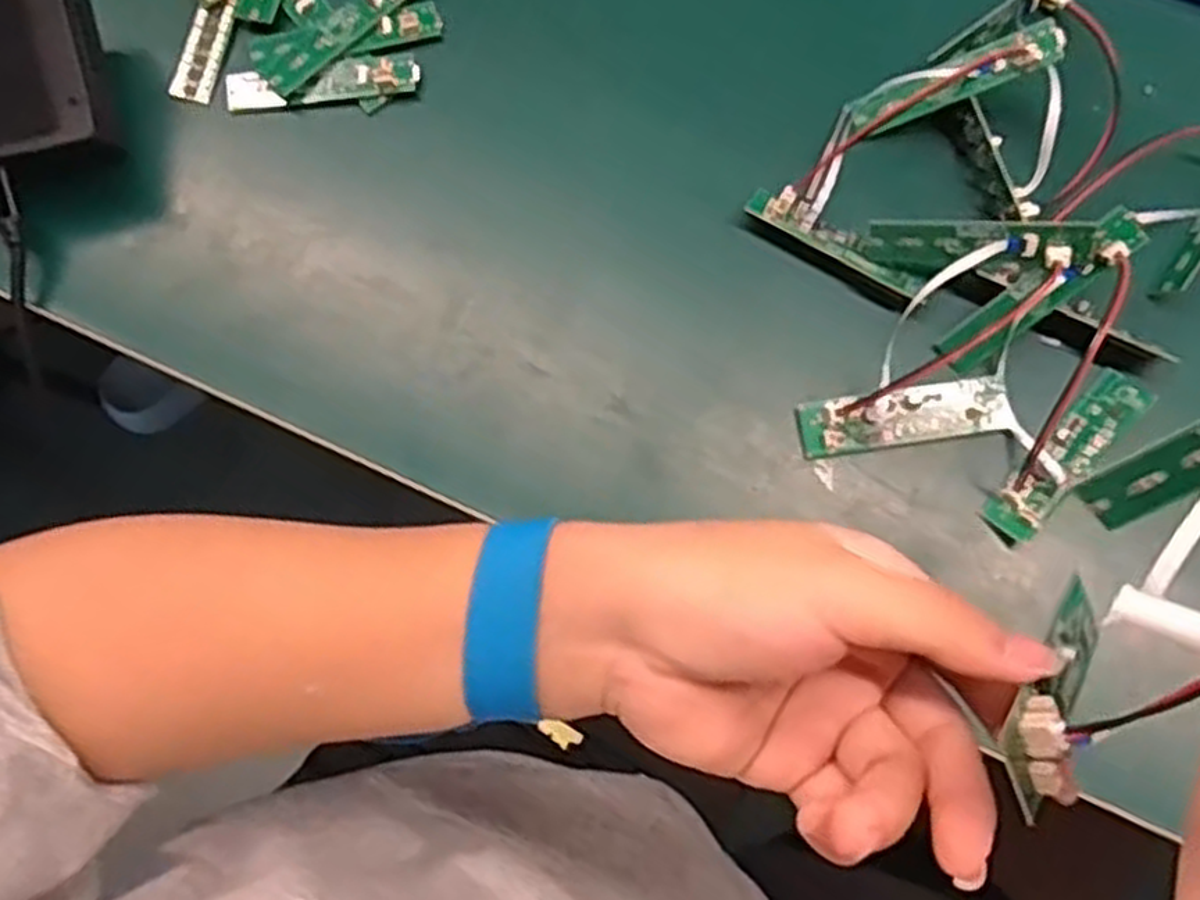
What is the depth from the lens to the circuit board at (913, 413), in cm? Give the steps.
Edge pixels: (796, 424), (1014, 413)
Physical size parallel to the image plane ≈ 8.7 cm
Size in the image = sqrt((1014 - 796)^2 + (424 - 413)^2) = 218 px
Focal length ≈ 970 px
Distance = focal length * physical size / size in the image = 970 * 8.7 / 218 = 38.7 cm
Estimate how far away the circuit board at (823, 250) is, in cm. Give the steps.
Edge pixels: (748, 200), (912, 295)
Physical size parallel to the image plane ≈ 7.9 cm
Size in the image = sqrt((912 - 748)^2 + (295 - 200)^2) = 190 px
Distance = focal length * physical size / size in the image = 970 * 7.9 / 190 = 40.3 cm
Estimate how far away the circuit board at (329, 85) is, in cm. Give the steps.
Edge pixels: (225, 87), (421, 80)
Physical size parallel to the image plane ≈ 8.7 cm
Size in the image = sqrt((421 - 225)^2 + (87 - 80)^2) = 196 px
Distance = focal length * physical size / size in the image = 970 * 8.7 / 196 = 43.1 cm
